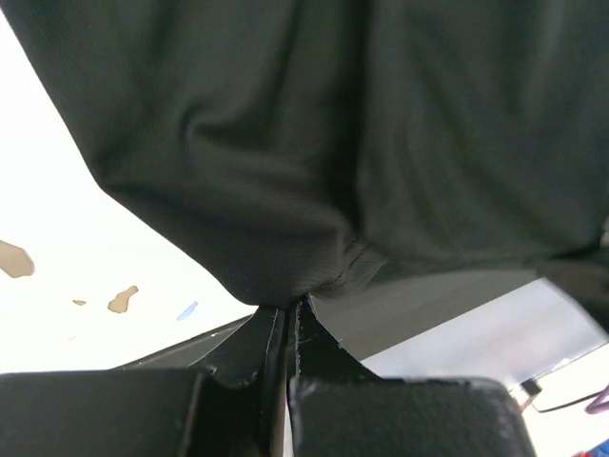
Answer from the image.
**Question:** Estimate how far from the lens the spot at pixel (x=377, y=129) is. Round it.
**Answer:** Approximately 15 cm.

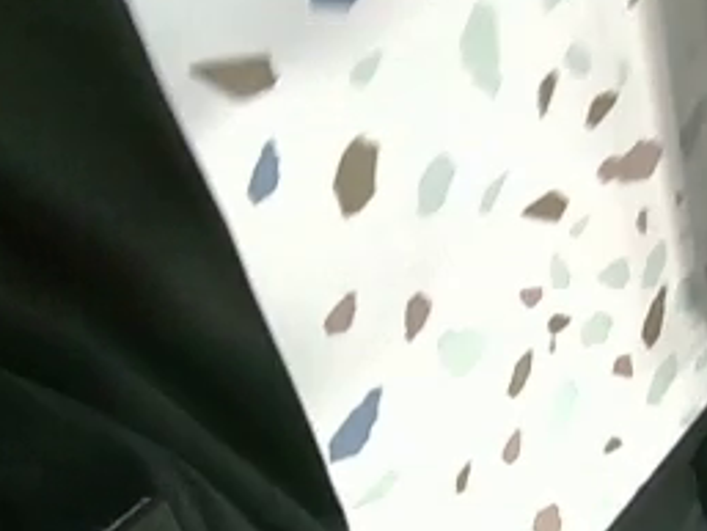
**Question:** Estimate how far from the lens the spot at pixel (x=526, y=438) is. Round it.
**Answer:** Approximately 30 cm.

